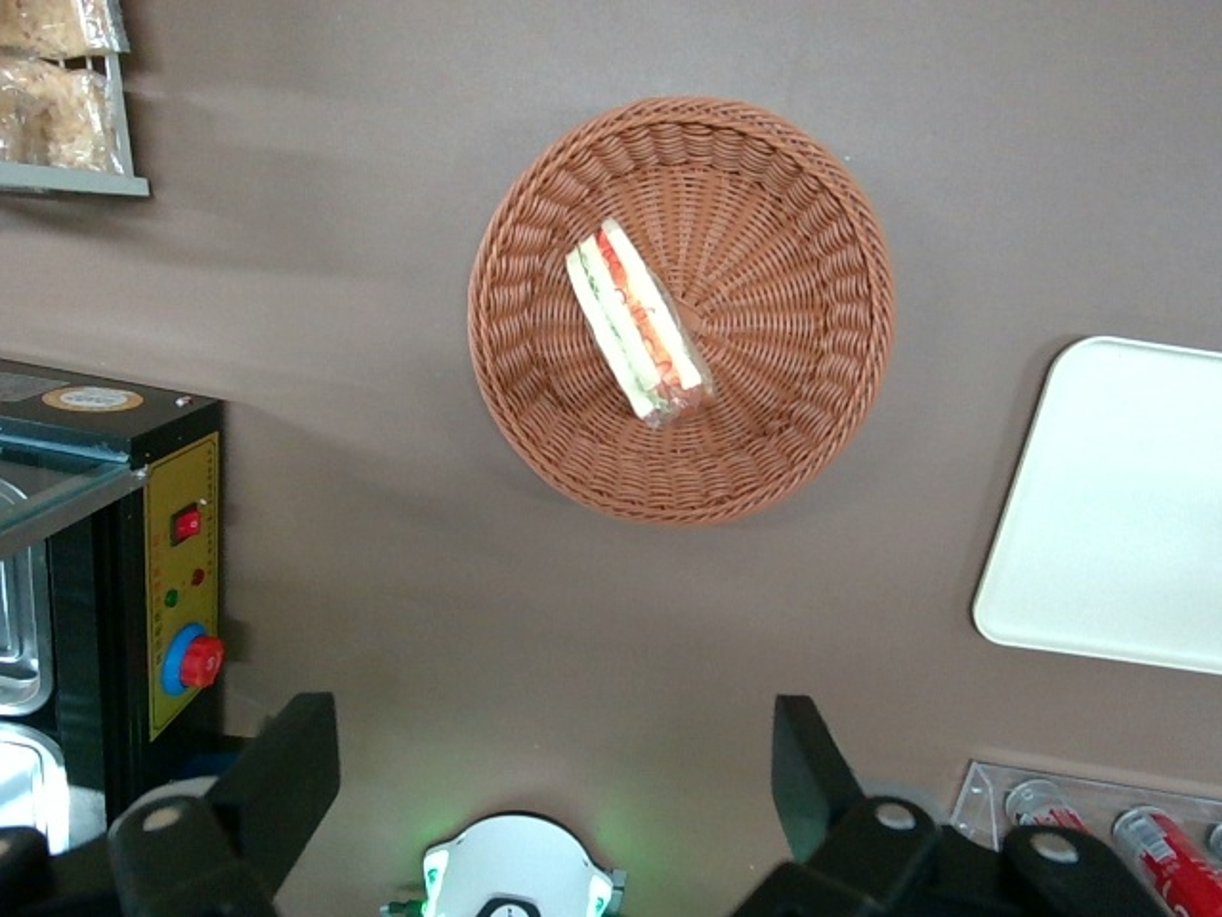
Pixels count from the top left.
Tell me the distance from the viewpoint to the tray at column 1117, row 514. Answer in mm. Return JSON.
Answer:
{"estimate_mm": 601}
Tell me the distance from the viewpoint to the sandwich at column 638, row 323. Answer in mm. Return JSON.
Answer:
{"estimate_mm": 474}
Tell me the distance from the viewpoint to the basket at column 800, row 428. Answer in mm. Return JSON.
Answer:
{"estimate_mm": 554}
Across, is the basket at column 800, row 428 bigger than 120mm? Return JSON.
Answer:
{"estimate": true}
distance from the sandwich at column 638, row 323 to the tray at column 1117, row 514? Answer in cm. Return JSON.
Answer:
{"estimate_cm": 43.6}
